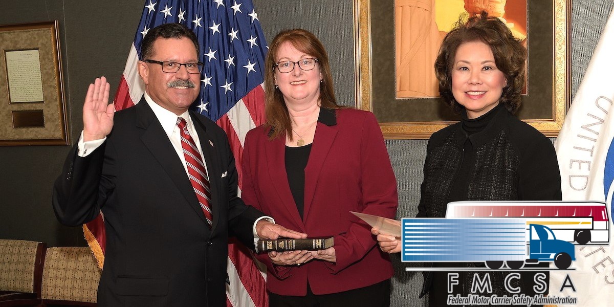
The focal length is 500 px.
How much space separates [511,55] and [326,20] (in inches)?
81.2

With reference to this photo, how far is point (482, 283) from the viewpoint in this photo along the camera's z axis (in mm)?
2098

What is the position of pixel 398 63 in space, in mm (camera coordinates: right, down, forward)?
(698, -682, 3771)

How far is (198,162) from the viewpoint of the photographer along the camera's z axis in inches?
101

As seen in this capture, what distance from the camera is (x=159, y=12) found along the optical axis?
12.9 ft

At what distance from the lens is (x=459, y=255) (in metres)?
1.88

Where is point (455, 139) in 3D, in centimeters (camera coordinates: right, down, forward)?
(70, -7, 233)

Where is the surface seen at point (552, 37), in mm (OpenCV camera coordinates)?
(1705, -803, 3441)

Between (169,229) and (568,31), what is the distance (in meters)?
2.92

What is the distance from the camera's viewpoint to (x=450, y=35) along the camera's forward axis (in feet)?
7.50

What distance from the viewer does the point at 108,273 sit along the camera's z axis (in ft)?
7.91

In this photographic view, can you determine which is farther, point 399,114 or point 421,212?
point 399,114

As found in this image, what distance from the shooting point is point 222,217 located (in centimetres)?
260

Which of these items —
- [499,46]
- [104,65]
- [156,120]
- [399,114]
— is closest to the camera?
[499,46]

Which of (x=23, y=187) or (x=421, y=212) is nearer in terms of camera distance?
(x=421, y=212)

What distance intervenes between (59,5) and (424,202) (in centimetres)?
396

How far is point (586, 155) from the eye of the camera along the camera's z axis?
290 cm

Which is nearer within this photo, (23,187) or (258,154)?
(258,154)

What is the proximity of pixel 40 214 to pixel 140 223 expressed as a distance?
2.98 m

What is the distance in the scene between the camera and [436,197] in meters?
2.25

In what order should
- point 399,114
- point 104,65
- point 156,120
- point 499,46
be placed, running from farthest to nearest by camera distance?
point 104,65
point 399,114
point 156,120
point 499,46

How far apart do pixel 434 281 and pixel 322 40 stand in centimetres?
229

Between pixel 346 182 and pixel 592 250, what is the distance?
152 cm
